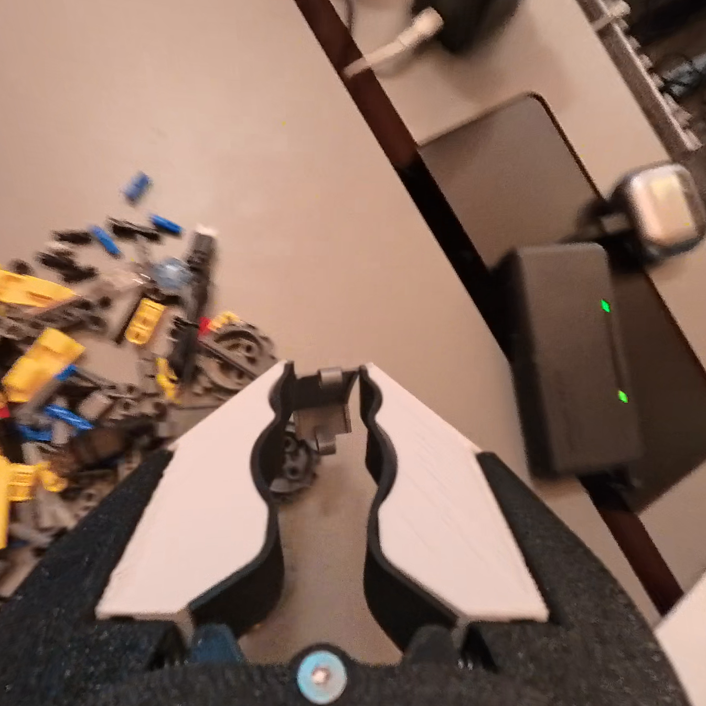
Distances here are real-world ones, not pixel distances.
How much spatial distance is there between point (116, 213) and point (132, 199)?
11mm

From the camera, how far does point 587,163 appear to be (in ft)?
0.97

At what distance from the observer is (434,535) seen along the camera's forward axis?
0.237 ft

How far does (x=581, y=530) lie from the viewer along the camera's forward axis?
0.24 metres

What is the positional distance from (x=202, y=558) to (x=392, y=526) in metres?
0.03

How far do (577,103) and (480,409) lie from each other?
8.42 inches

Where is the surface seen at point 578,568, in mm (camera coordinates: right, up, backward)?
(37, -36, -67)

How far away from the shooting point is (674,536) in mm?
250

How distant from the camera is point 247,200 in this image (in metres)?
0.24

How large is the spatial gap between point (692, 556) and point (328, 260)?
0.28 metres

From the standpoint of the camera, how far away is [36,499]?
0.18m

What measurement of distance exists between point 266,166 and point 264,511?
216 mm

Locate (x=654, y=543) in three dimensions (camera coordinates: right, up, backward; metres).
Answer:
(0.178, -0.115, -0.246)

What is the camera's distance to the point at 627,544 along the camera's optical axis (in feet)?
0.80

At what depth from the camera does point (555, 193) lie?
285mm

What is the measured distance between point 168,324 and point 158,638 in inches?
7.11

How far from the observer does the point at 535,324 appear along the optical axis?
236 millimetres

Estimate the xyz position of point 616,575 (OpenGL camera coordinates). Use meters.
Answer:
(0.151, -0.130, -0.236)
